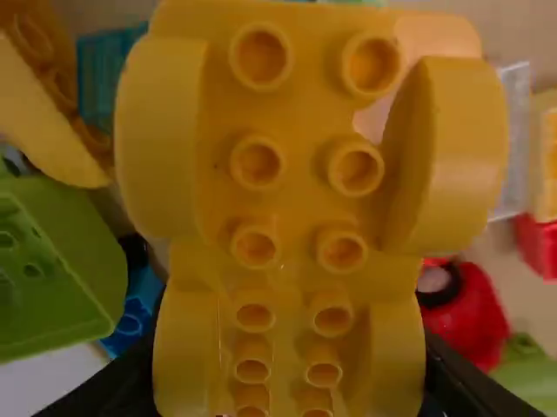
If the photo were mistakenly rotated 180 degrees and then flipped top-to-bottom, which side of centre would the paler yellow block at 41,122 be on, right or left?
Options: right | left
right
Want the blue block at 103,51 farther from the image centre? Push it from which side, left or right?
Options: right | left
right
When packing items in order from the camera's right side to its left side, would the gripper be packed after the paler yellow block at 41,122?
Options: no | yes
no
